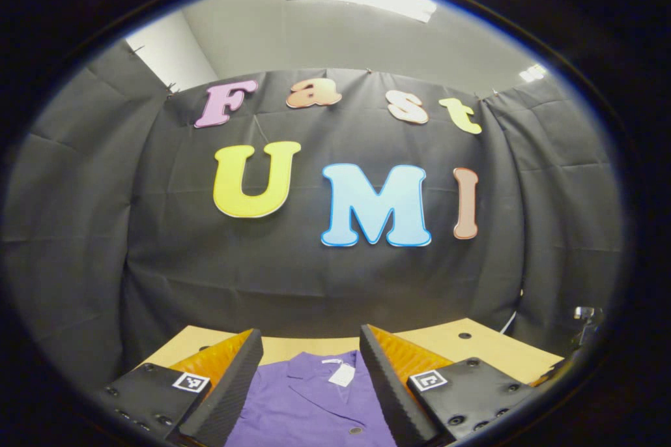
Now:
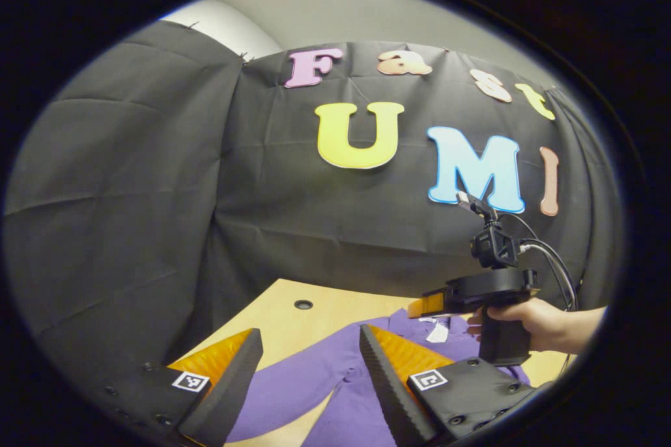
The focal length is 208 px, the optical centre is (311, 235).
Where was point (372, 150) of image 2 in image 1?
[263, 197]
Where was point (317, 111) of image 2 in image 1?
[217, 155]
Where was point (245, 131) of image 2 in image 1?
[154, 175]
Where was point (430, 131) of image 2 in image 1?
[326, 170]
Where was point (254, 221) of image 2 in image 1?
[160, 269]
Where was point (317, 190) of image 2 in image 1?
[211, 240]
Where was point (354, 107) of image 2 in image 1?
[251, 149]
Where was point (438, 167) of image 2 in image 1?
[332, 209]
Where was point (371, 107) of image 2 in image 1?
[267, 149]
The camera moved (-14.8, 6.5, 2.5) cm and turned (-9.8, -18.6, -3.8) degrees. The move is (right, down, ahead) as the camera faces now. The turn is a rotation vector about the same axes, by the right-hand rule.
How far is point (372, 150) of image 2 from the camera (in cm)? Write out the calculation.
Same point in image 1: (263, 197)
Lens distortion: too large to triangulate
Depth by eye ≈ 69.7 cm
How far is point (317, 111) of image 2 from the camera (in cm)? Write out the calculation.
Same point in image 1: (217, 155)
Lens distortion: too large to triangulate
Depth by eye ≈ 75.1 cm
